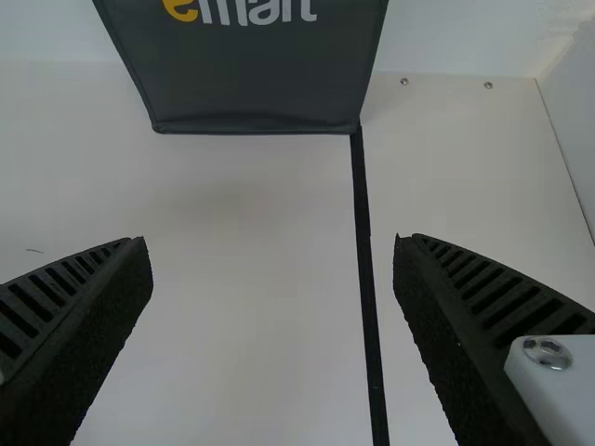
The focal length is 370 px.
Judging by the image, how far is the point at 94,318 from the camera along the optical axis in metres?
0.082

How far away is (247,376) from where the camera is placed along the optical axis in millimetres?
395

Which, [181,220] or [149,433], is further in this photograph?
[181,220]

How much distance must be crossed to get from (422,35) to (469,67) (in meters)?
0.113

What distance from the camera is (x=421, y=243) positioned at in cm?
10.5

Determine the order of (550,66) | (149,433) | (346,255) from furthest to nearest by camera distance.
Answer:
(550,66) > (346,255) > (149,433)

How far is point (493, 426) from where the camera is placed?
0.200ft

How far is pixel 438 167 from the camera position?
0.523m

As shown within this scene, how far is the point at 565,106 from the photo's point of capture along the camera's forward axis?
0.543m

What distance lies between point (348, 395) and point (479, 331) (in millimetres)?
358

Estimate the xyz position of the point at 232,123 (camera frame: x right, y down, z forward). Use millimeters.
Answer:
(-91, -139, 511)

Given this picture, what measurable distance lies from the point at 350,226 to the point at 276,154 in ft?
0.484

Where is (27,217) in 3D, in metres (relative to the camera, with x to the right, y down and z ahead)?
(-0.345, -0.006, 0.460)

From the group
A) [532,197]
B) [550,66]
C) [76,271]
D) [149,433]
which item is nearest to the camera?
[76,271]

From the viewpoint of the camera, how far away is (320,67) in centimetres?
42.6

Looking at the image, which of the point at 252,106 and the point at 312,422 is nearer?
the point at 312,422

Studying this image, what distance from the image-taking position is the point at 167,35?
1.236 feet

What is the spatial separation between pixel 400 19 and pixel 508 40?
17.5 cm

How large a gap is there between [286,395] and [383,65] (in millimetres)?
506

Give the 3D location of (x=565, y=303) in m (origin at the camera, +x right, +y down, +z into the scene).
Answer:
(0.056, 0.017, 0.075)

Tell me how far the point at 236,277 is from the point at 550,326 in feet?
1.287

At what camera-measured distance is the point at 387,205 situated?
492 mm

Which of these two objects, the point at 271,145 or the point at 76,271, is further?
the point at 271,145
